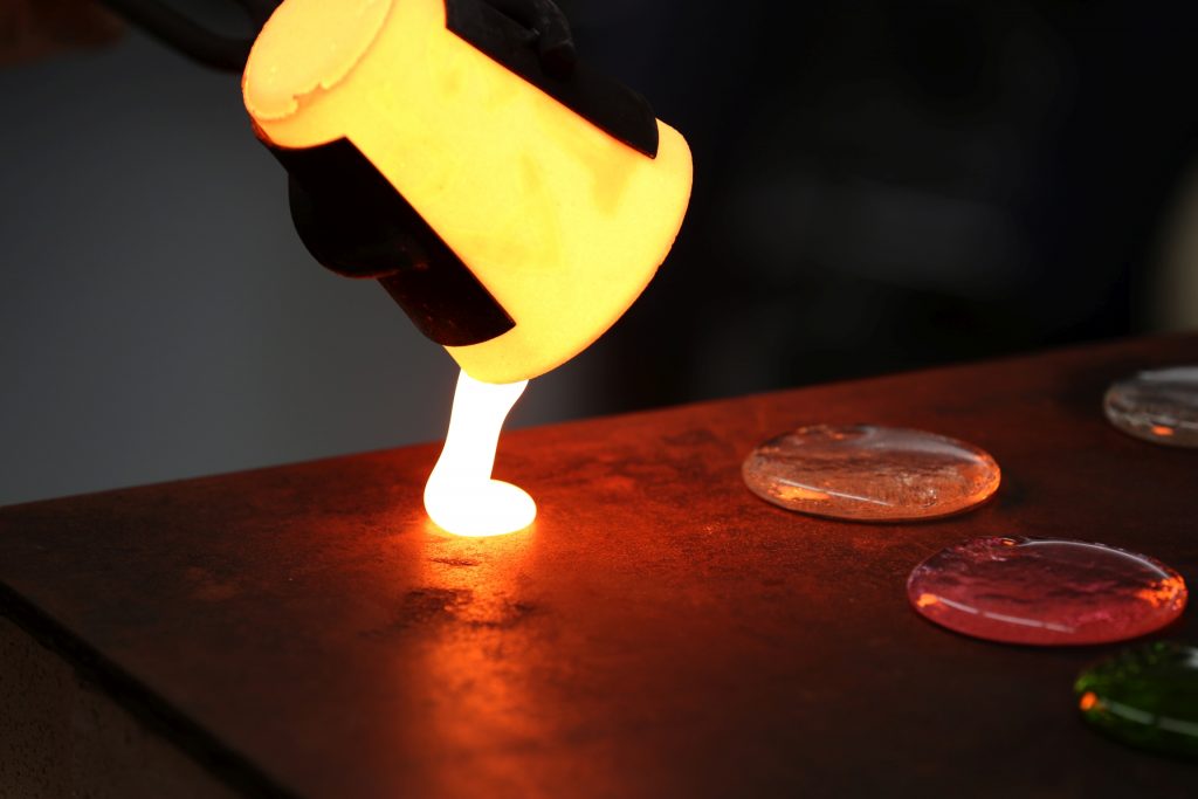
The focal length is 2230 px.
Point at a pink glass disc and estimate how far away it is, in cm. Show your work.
Position in the image: (1046, 591)
Opposite edges: (907, 586), (1185, 596)
Apparent size = sqrt((1185 - 907)^2 + (596 - 586)^2) = 278 px
True size: about 6.2 cm
Distance from the camera = focal length * true size / apparent size = 2230 * 6.2 / 278 = 49.7 cm
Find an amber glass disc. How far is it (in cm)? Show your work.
Position in the image: (871, 472)
Opposite edges: (742, 467), (998, 477)
Apparent size = sqrt((998 - 742)^2 + (477 - 467)^2) = 256 px
True size: about 6.6 cm
Distance from the camera = focal length * true size / apparent size = 2230 * 6.6 / 256 = 57.5 cm
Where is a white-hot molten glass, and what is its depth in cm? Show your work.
Position in the image: (473, 466)
Opposite edges: (475, 536), (479, 381)
Apparent size = sqrt((479 - 475)^2 + (536 - 381)^2) = 155 px
True size: about 3.9 cm
Distance from the camera = focal length * true size / apparent size = 2230 * 3.9 / 155 = 56.1 cm
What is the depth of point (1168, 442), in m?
0.61
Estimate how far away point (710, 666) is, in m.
0.48
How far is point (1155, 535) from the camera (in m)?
0.54
